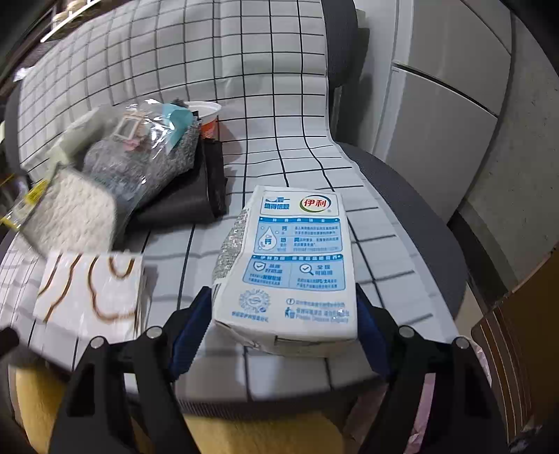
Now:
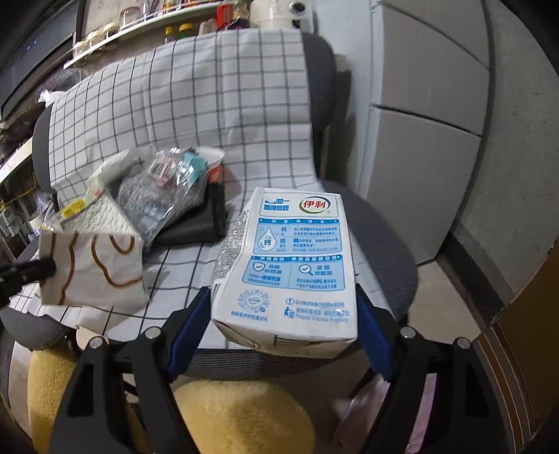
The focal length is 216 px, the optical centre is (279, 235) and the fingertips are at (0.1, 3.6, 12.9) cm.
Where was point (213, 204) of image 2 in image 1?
[208, 170]
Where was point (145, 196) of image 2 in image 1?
[110, 167]
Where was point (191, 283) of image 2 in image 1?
[183, 276]
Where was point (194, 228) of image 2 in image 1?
[181, 206]
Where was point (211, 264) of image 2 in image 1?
[209, 259]
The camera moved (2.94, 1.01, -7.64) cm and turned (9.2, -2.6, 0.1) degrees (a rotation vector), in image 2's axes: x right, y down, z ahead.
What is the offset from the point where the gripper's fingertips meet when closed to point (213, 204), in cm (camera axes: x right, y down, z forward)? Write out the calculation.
In image 1: (208, 170)
Lens distortion: small
Without the rotation = (208, 170) rotated by (-9.2, 2.6, -0.1) degrees = (221, 207)
Shift in x = 221 - 213 = 8 px, too small to triangulate
Depth by eye: about 27.4 cm
Right of the camera: about -8.6 cm
Down from the camera: about -4.1 cm
Offset = (right, down, depth) - fingertips = (-8.6, -4.1, 27.4) - (0.1, 3.6, 12.9) = (-8.7, -7.7, 14.5) cm
Is that point where the fingertips would close? no
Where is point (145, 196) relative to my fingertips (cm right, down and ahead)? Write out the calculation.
In image 1: (110, 167)
Lens distortion: too large to triangulate
Depth by eye: about 24.9 cm
Right of the camera: about -18.2 cm
Down from the camera: about -5.4 cm
Offset = (right, down, depth) - fingertips = (-18.2, -5.4, 24.9) - (0.1, 3.6, 12.9) = (-18.3, -9.0, 12.0) cm
Is that point where the fingertips would close? no
